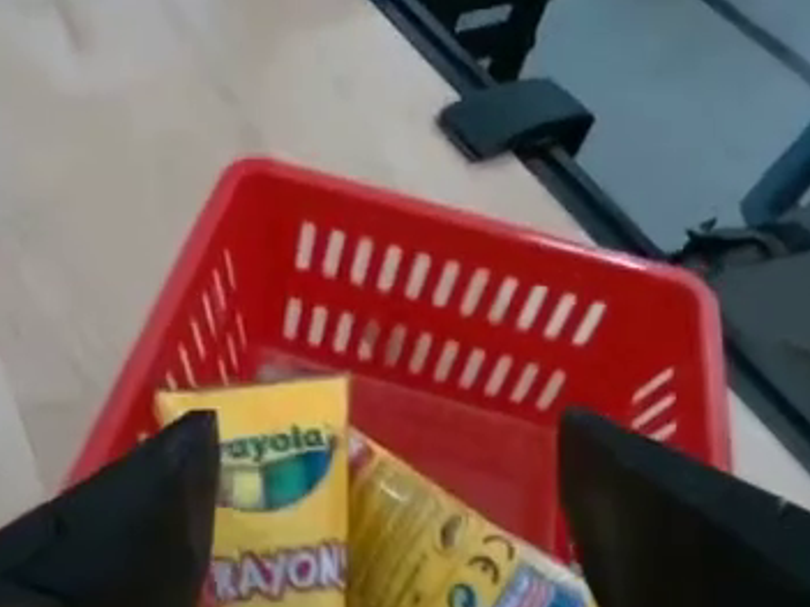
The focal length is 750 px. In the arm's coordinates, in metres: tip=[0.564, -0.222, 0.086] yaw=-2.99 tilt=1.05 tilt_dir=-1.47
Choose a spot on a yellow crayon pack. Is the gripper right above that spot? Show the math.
Yellow crayon pack: at (278, 564)
Where the gripper would land: (356, 520)
Error right in the picture ≈ -0.014 m
Error up in the picture ≈ -0.012 m
Picture right, in the arm's axes = (cos(yaw), sin(yaw)) = (cos(-2.99), sin(-2.99)) = (-0.989, -0.151)
Picture up, in the arm's axes = (-sin(yaw), cos(yaw)) = (0.151, -0.989)
Move = error right * picture right + error up * picture up = -0.014 * (-0.989, -0.151) + (-0.012) * (0.151, -0.989) = (0.012, 0.014) m
Target = tip + move = (0.564, -0.222) + (0.012, 0.014) = (0.576, -0.208) m
Distance to move = sqrt(0.012^2 + 0.014^2) = 0.018 m
Lined up (within 0.02 m)? 0.018 < 0.02, so yes
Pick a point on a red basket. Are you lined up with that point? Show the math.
Red basket: at (488, 321)
Where the gripper would land: (356, 520)
Error right in the picture ≈ 0.036 m
Error up in the picture ≈ 0.059 m
Picture right, in the arm's axes = (cos(yaw), sin(yaw)) = (cos(-2.99), sin(-2.99)) = (-0.989, -0.151)
Picture up, in the arm's axes = (-sin(yaw), cos(yaw)) = (0.151, -0.989)
Move = error right * picture right + error up * picture up = 0.036 * (-0.989, -0.151) + 0.059 * (0.151, -0.989) = (-0.027, -0.064) m
Target = tip + move = (0.564, -0.222) + (-0.027, -0.064) = (0.537, -0.286) m
Distance to move = sqrt((-0.027)^2 + (-0.064)^2) = 0.069 m
Lined up (within 0.02 m)? 0.069 >= 0.02, so no
